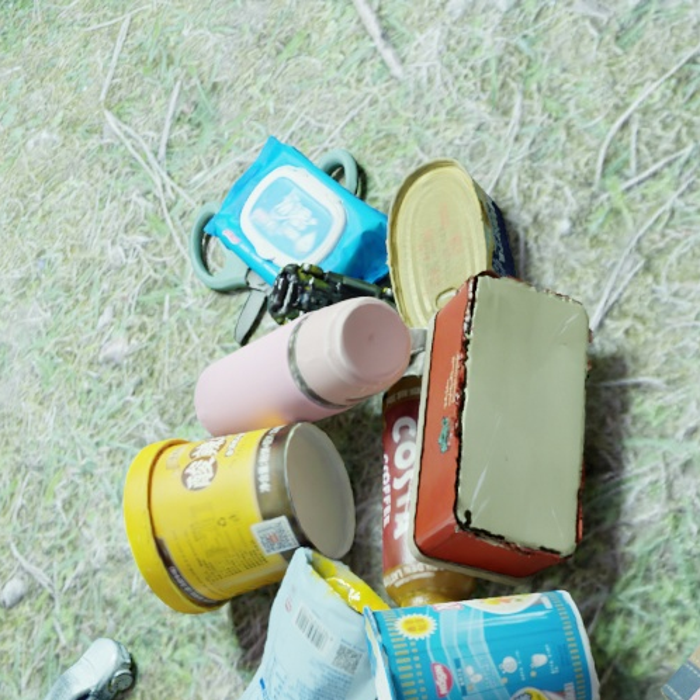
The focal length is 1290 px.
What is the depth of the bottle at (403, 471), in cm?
79.2
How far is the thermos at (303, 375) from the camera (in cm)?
85.2
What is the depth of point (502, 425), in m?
0.712
